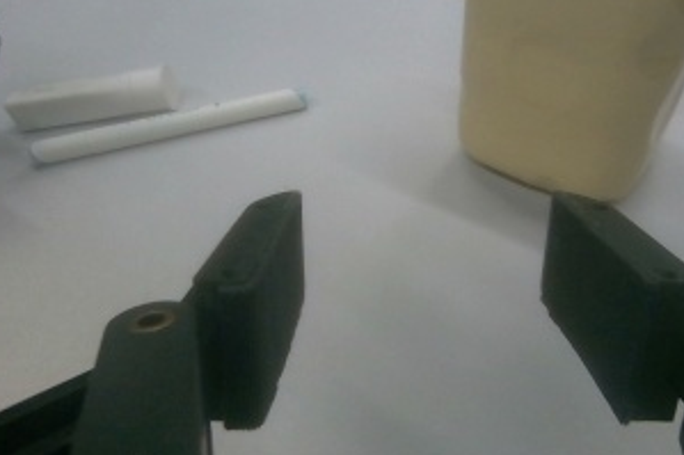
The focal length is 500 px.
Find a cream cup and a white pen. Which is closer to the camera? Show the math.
Cream cup: pixel (584, 46), depth ≈ 17.0 cm
White pen: pixel (165, 126), depth ≈ 27.2 cm
Comparison: 17.0 < 27.2
Answer: cream cup
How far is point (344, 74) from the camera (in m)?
0.315
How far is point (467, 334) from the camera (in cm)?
18.2
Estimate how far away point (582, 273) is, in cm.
8.5
